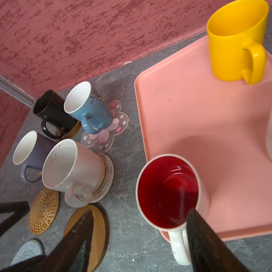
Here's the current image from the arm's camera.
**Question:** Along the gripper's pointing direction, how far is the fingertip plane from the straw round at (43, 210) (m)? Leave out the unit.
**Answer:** 0.202

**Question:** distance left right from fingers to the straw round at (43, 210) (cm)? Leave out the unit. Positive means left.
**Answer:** 23.3

